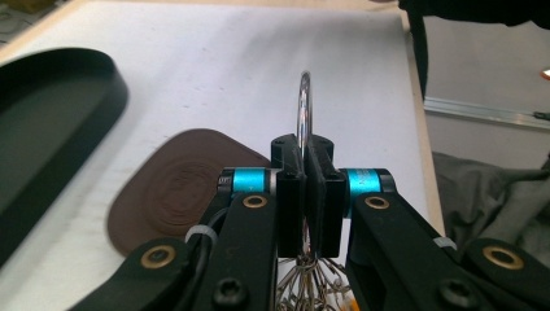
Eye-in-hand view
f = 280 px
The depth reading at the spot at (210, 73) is 319 millimetres.
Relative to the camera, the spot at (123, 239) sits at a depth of 175 millimetres.
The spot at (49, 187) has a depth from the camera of 218 millimetres.
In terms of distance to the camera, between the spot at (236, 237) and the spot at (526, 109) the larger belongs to the spot at (526, 109).
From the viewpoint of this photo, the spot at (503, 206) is 277 millimetres away.
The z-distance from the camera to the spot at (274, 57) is 331 millimetres.
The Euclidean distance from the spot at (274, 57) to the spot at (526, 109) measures 1188 millimetres.
